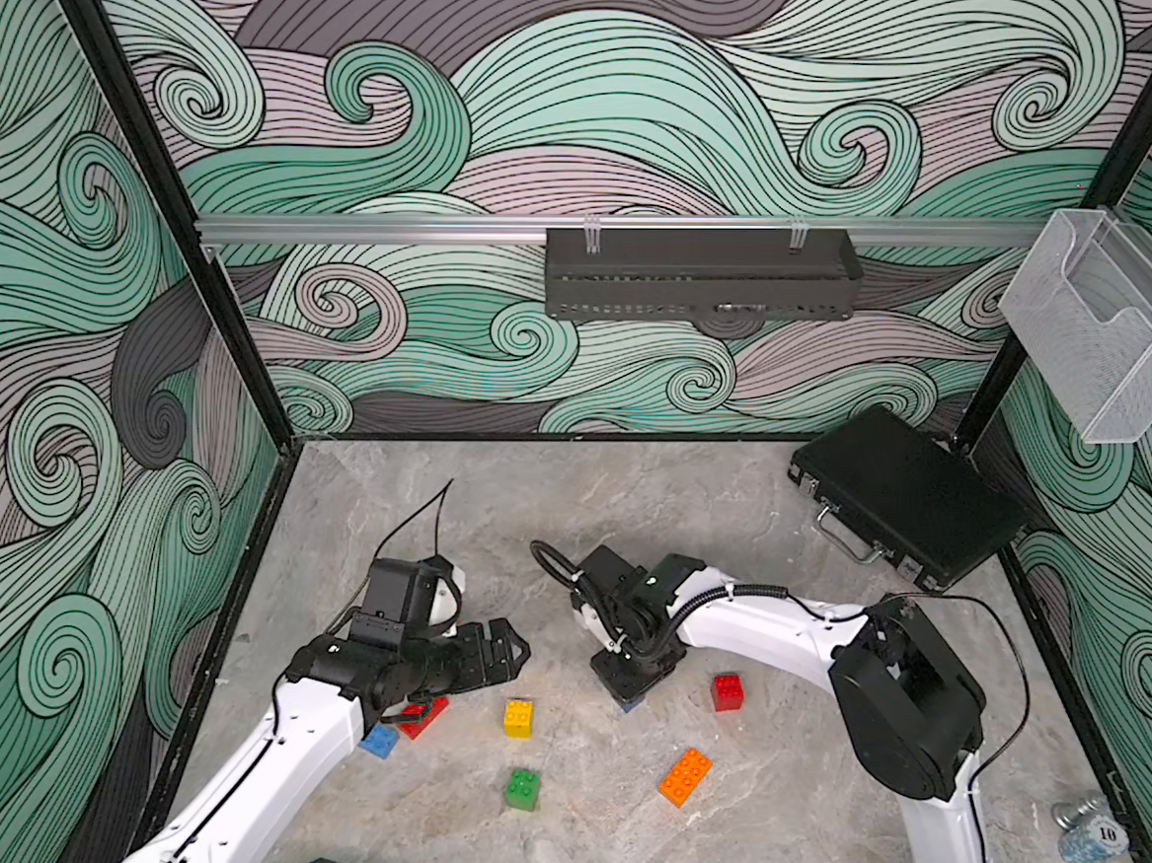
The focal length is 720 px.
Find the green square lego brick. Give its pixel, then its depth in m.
(522, 787), 0.822 m
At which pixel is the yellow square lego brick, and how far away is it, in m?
(519, 716), 0.880 m
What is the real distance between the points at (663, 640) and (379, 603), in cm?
26.3
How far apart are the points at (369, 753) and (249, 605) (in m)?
0.31
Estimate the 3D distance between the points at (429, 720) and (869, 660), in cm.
59.1
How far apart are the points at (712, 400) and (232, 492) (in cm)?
79.2
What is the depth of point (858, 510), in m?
1.07
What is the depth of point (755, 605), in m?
0.61
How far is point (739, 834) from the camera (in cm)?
82.9
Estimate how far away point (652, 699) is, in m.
0.94
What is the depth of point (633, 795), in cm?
85.6
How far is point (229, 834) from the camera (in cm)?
44.2
